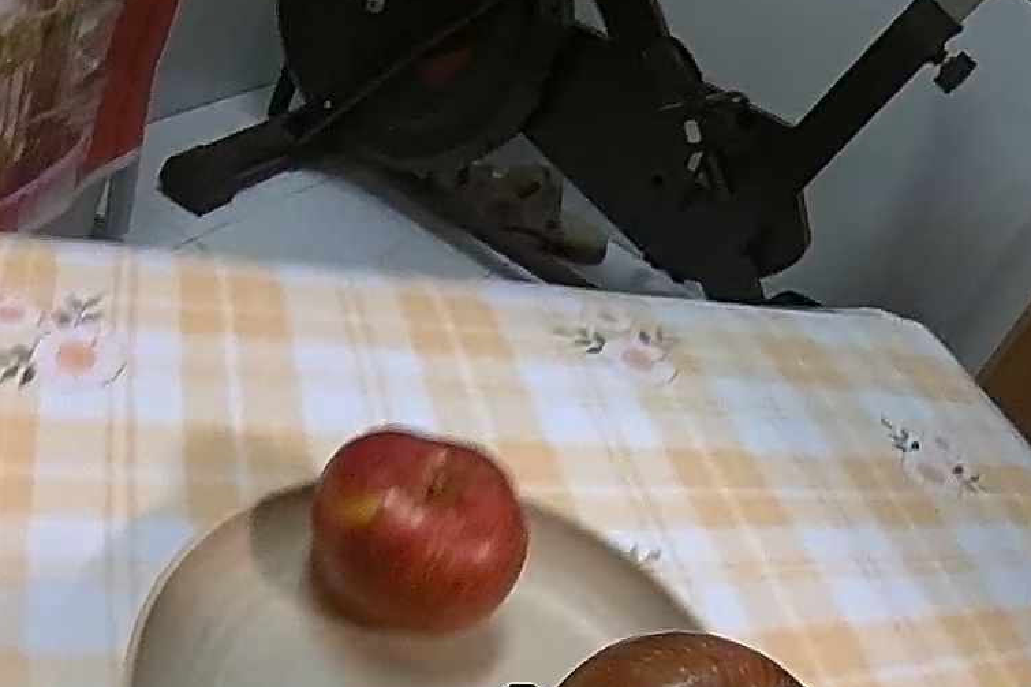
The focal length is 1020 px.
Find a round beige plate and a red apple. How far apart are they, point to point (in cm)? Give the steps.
Round beige plate: at (245, 682), depth ≈ 28.4 cm
Red apple: at (418, 527), depth ≈ 29.0 cm
Gap in the image plane ≈ 7.1 cm
Depth gap = 29.0 - 28.4 = 0.6 cm
Straight-line distance = √(gap in the image plane² + depth gap²) = √(7.1² + 0.6²) = 7.1 cm
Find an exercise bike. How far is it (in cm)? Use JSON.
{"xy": [434, 41], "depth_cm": 126.2}
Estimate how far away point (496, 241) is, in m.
1.48
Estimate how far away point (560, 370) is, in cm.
47.9
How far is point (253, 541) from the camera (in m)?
0.30
